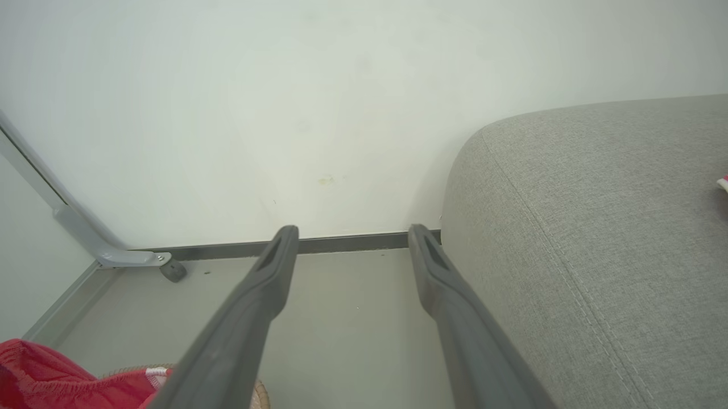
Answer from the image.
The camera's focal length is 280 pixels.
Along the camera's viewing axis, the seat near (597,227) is 0.208 m out.
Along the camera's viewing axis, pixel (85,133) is 0.538 m out.
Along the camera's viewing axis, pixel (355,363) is 0.502 m out.
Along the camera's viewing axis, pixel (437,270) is 0.085 m out.
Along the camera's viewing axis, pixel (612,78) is 0.409 m out.
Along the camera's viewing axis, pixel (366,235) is 0.670 m out.
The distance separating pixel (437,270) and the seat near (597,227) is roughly 0.200 m.
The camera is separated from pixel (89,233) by 0.673 m.
